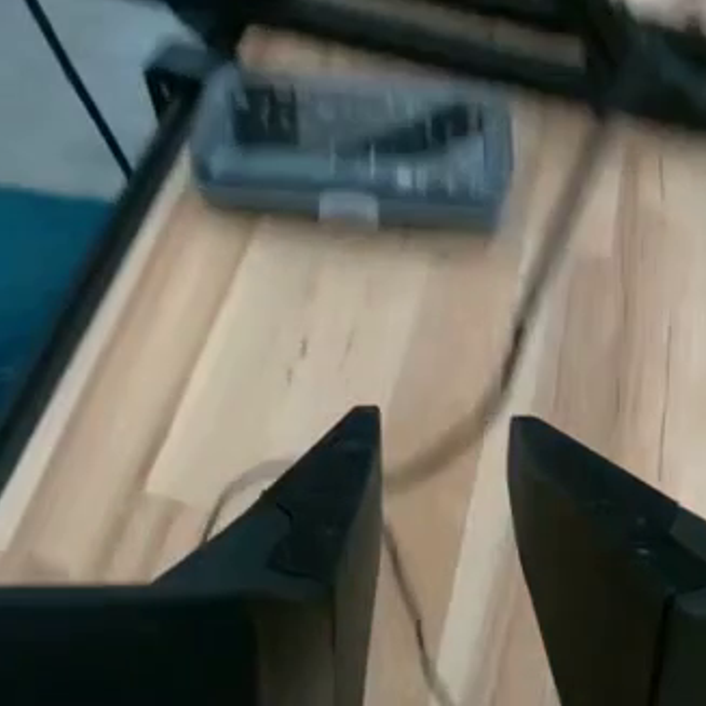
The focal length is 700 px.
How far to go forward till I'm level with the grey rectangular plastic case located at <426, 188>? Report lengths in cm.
Approx. 24.0 centimetres.

